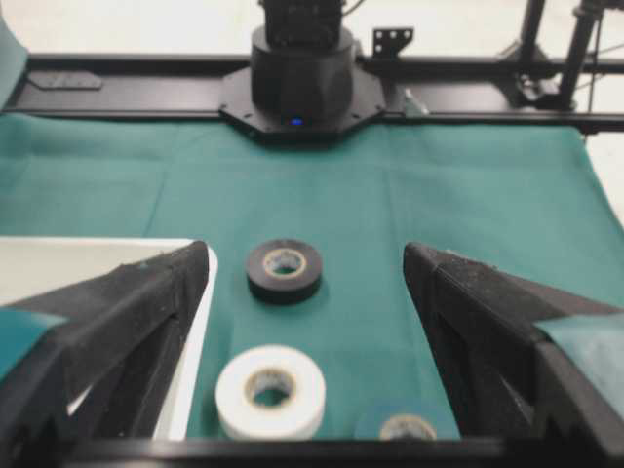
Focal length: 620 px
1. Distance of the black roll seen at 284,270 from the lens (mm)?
About 553mm.
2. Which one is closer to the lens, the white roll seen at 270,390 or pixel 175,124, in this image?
The white roll seen at 270,390.
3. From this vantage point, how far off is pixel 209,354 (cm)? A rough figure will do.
About 49cm.
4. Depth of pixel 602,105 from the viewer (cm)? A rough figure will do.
About 83cm.
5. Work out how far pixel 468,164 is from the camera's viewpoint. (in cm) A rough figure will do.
About 70cm.
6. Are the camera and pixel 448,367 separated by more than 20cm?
No.
